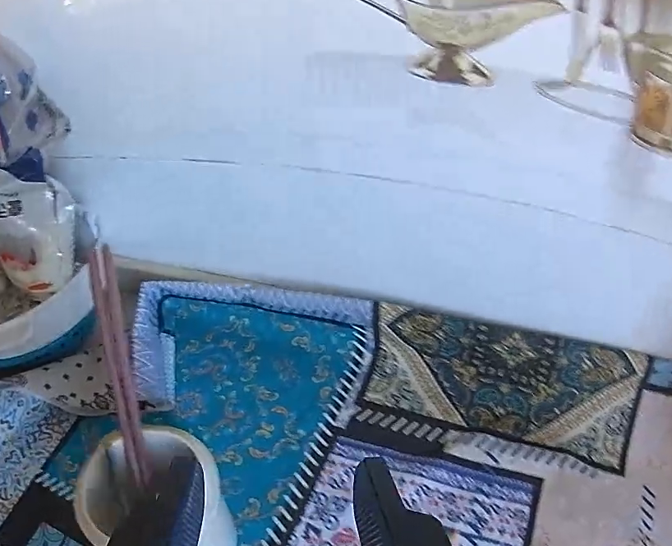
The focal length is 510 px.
Measured from the camera, the spot at 636,226 is 31 cm away.
Behind the spot at 459,66, at a greater camera distance, sits the spot at 2,415, by 10 cm.
In camera coordinates, the spot at 637,12 has a depth of 23 cm.
Of the spot at 96,135 and the spot at 46,123, nearest the camera position is the spot at 46,123.
The estimated depth of the spot at 428,3 from the camera is 28 cm.
As the crow flies, the spot at 637,12 to the spot at 428,3 is 13 cm.
